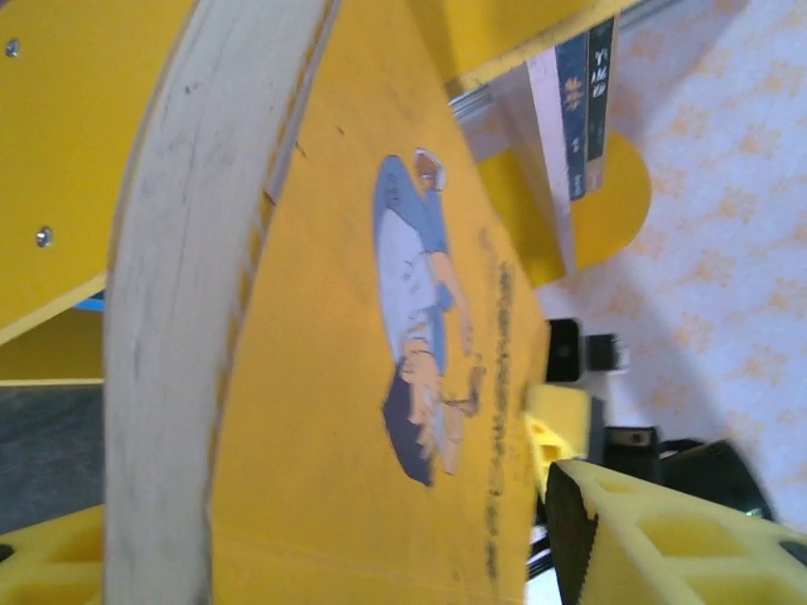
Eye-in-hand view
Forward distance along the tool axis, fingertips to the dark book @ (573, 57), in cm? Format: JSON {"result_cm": 16.3}
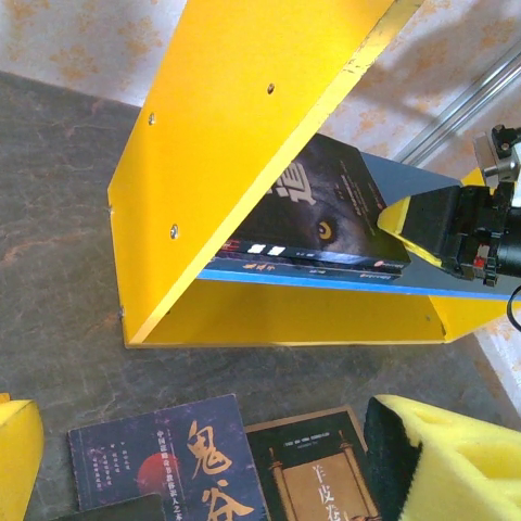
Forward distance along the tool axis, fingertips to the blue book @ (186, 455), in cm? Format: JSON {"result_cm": 17.8}
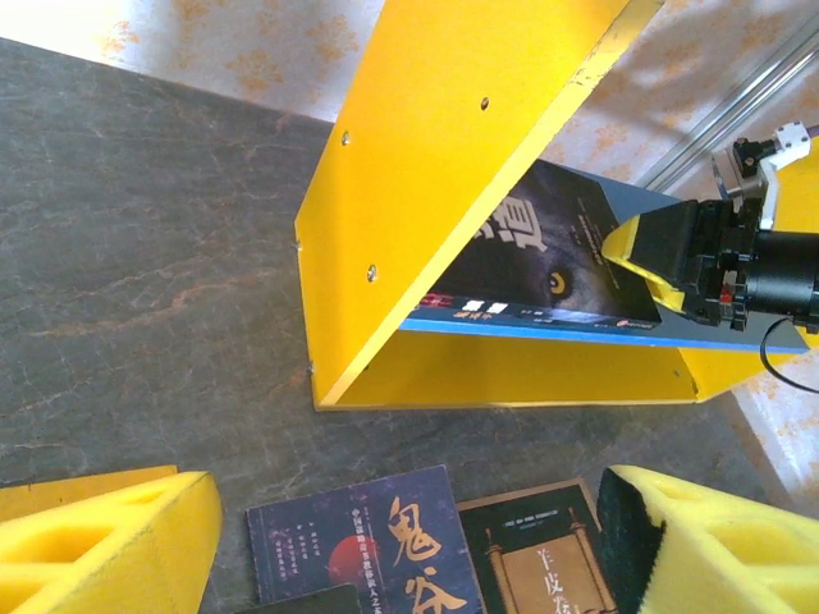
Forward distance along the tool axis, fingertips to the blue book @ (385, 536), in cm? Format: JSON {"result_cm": 17.7}
